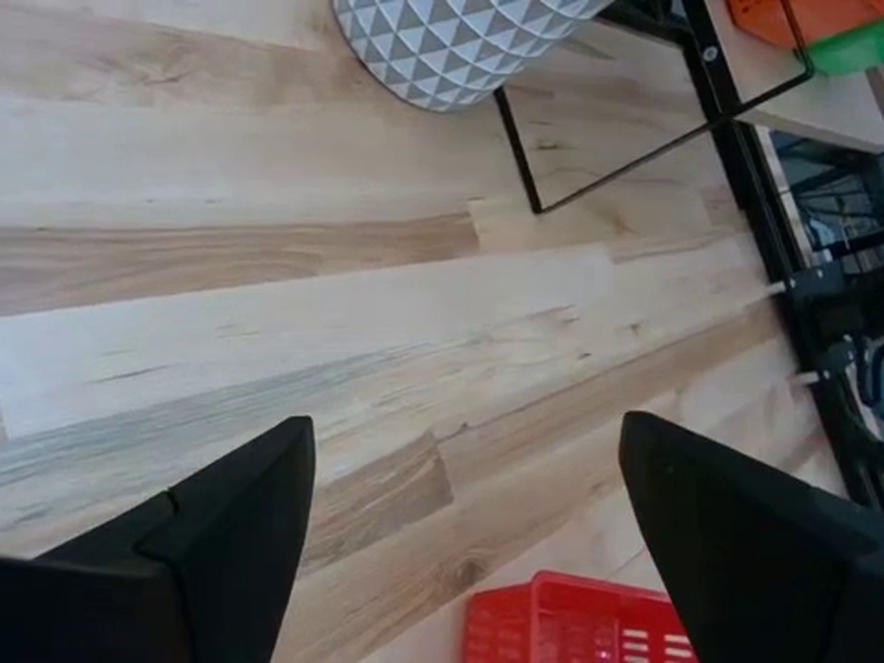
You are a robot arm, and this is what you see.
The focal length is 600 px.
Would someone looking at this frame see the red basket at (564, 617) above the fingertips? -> No.
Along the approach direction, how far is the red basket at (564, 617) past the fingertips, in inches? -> Close to 6.8 inches.
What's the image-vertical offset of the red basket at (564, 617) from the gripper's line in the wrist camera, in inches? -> Should be 8.5 inches down.
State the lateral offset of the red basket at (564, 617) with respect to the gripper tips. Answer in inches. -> Approximately 3.0 inches to the right.
